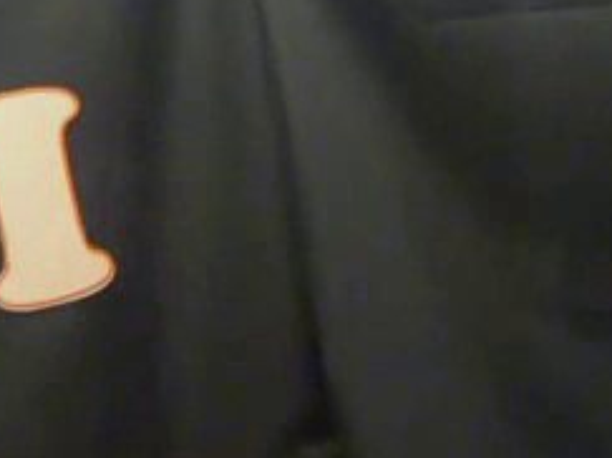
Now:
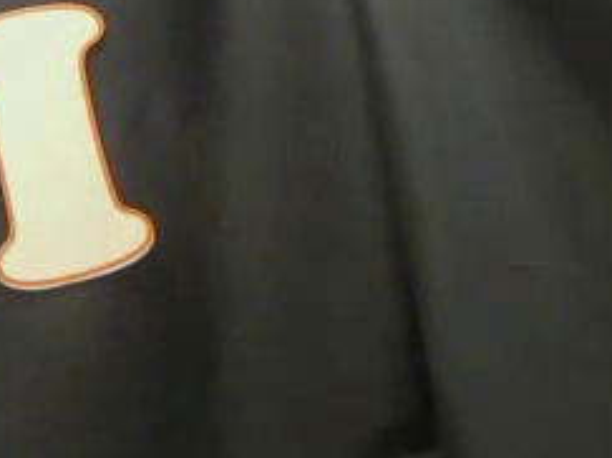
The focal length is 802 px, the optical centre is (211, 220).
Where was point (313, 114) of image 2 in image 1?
[241, 178]
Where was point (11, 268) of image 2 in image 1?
[5, 294]
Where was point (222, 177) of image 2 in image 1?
[168, 226]
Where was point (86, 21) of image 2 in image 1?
[66, 101]
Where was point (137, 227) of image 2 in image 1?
[102, 264]
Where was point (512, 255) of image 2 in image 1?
[390, 287]
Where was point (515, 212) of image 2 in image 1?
[392, 256]
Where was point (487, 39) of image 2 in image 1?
[375, 126]
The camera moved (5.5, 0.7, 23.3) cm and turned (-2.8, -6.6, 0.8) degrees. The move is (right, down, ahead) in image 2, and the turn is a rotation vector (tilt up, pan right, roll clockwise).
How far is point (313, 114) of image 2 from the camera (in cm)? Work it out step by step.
In image 1: (241, 178)
Lens distortion: too large to triangulate
Depth by eye: about 80.3 cm
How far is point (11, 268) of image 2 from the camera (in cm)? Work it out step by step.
In image 1: (5, 294)
Lens distortion: too large to triangulate
Depth by eye: about 76.7 cm
